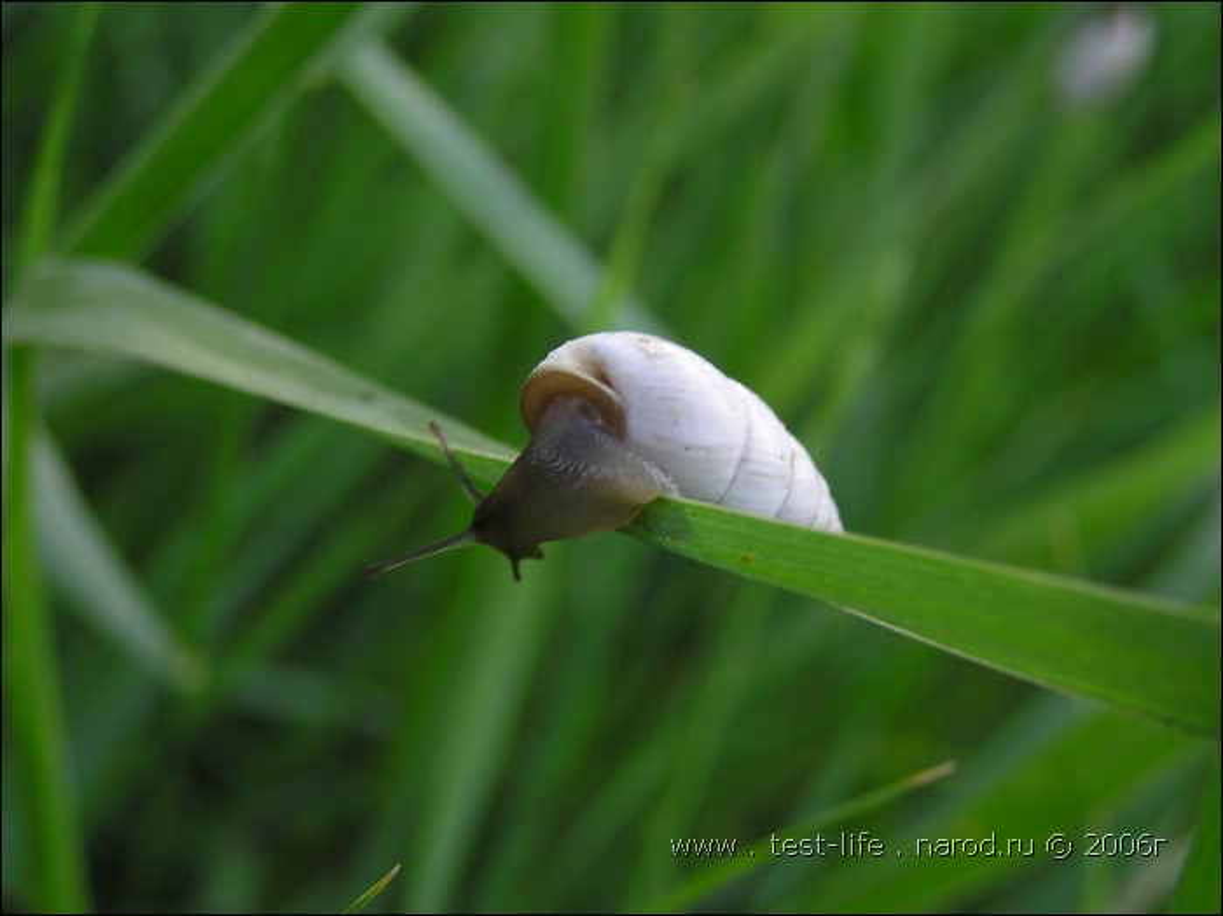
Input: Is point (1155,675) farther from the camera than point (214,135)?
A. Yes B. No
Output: B
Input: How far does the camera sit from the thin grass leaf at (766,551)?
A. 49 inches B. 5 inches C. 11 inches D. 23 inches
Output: B
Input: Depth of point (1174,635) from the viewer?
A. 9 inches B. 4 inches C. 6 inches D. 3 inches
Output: B
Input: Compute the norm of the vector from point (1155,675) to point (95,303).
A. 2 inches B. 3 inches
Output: B
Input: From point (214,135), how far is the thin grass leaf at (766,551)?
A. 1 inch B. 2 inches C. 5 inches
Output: B
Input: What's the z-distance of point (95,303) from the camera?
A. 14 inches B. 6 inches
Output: B
